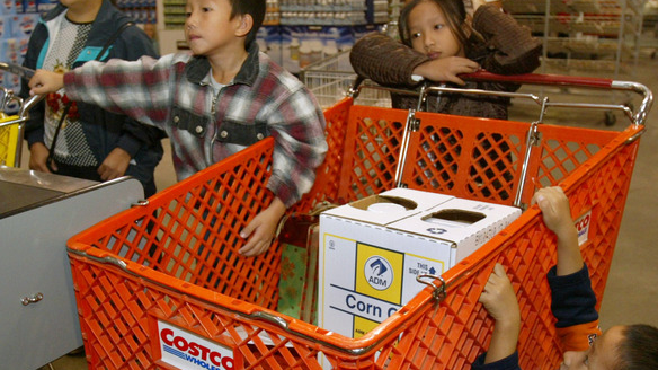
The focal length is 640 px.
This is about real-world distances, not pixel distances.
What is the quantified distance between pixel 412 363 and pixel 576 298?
2.15 ft

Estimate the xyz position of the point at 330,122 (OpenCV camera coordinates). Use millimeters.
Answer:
(7, -230, 2378)

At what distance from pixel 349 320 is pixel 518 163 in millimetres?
983

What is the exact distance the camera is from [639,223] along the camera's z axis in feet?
13.3

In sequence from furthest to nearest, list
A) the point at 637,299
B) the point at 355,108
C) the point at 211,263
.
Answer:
the point at 637,299
the point at 355,108
the point at 211,263

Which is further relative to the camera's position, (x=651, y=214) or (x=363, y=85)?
(x=651, y=214)

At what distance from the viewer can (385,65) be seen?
7.61ft

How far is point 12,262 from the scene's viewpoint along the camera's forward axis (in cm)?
124

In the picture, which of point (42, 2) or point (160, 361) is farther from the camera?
point (42, 2)

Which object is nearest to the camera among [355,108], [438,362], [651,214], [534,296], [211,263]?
[438,362]

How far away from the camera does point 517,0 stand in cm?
764

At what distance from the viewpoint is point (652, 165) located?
17.6 ft

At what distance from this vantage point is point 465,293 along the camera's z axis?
1132 millimetres

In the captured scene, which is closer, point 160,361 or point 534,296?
point 160,361

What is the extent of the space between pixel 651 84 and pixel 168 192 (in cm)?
1010

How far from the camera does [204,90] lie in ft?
6.55

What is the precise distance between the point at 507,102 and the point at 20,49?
6892mm

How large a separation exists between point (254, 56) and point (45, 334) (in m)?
1.01

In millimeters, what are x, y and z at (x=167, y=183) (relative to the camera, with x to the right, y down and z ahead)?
(-1259, -11, 5074)

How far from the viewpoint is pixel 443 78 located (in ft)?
7.19

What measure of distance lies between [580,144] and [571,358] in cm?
85

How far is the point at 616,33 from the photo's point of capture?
23.2 feet

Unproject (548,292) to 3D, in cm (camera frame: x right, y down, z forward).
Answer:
(53, 26, 152)
